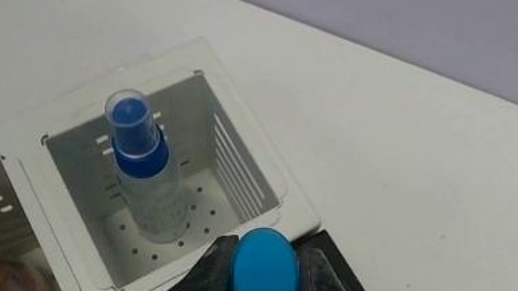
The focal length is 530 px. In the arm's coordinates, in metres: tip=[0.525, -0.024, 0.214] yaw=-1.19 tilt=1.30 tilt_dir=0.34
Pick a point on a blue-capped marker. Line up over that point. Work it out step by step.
Blue-capped marker: pixel (263, 260)
Where the gripper would land: (270, 258)
Gap right in the image ≈ -0.004 m
Gap up in the image ≈ -0.008 m
Image right, in the arm's axes = (cos(yaw), sin(yaw)) = (cos(-1.19), sin(-1.19)) = (0.372, -0.928)
Image up, in the arm's axes = (-sin(yaw), cos(yaw)) = (0.928, 0.372)
Move = gap right * image right + gap up * image up = -0.004 * (0.372, -0.928) + (-0.008) * (0.928, 0.372) = (-0.009, 0.001) m
New position = tip + move = (0.525, -0.024) + (-0.009, 0.001) = (0.516, -0.023) m
Length of the move = sqrt((-0.009)^2 + 0.001^2) = 0.009 m
Lined up to begin with (within 0.02 m)? 0.009 < 0.02, so yes
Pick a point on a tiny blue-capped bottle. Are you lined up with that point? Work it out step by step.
Tiny blue-capped bottle: pixel (148, 166)
Where the gripper would land: (270, 258)
Gap right in the image ≈ -0.048 m
Gap up in the image ≈ 0.058 m
Image right, in the arm's axes = (cos(yaw), sin(yaw)) = (cos(-1.19), sin(-1.19)) = (0.372, -0.928)
Image up, in the arm's axes = (-sin(yaw), cos(yaw)) = (0.928, 0.372)
Move = gap right * image right + gap up * image up = -0.048 * (0.372, -0.928) + 0.058 * (0.928, 0.372) = (0.036, 0.066) m
New position = tip + move = (0.525, -0.024) + (0.036, 0.066) = (0.561, 0.042) m
Length of the move = sqrt(0.036^2 + 0.066^2) = 0.075 m
Lined up (within 0.02 m)? 0.075 >= 0.02, so no
